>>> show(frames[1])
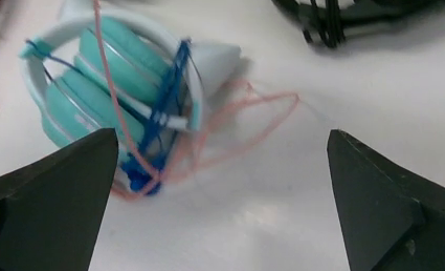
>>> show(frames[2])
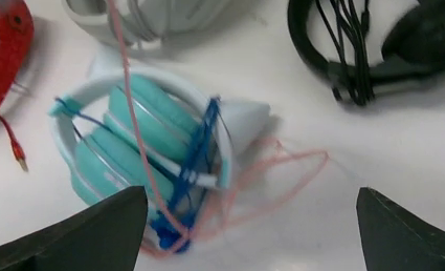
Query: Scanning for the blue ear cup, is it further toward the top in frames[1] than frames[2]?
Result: Yes
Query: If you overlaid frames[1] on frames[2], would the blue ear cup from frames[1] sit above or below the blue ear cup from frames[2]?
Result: Above
